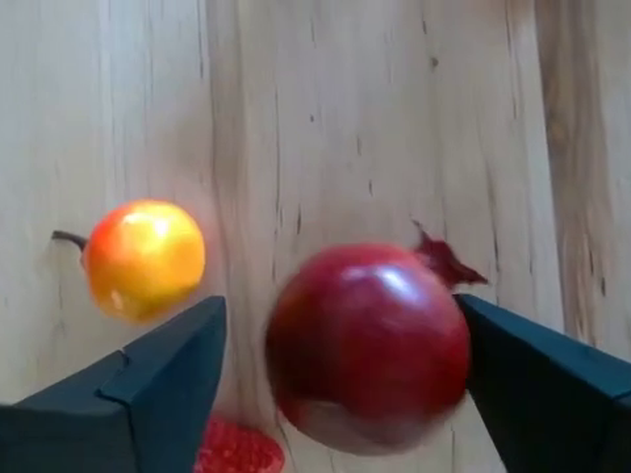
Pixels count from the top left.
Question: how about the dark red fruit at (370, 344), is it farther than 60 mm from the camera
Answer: yes

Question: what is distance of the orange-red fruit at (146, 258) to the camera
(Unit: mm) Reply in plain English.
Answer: In this image, the depth of the orange-red fruit at (146, 258) is roughly 102 mm.

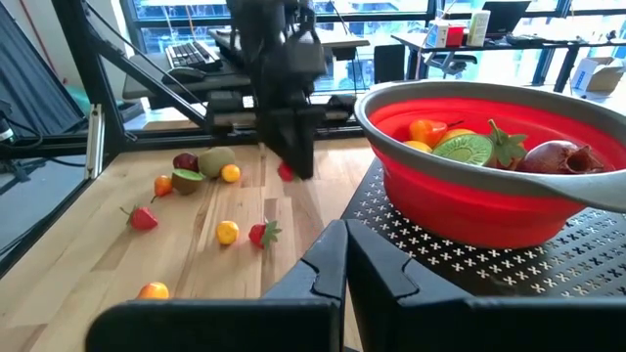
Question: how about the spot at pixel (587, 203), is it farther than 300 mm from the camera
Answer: no

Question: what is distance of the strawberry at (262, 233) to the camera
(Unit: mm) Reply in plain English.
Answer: In this image, the depth of the strawberry at (262, 233) is roughly 420 mm.

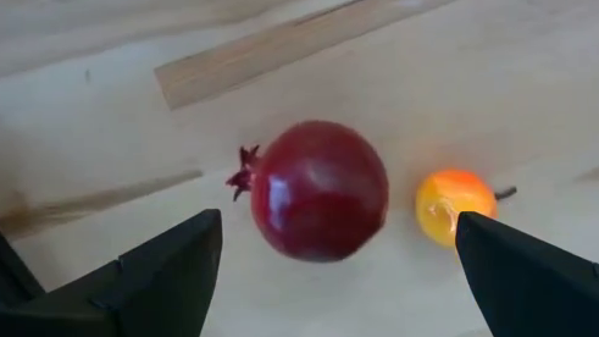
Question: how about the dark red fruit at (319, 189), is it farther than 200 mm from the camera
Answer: no

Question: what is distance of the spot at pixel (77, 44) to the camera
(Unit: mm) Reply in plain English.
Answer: In this image, the depth of the spot at pixel (77, 44) is roughly 129 mm.

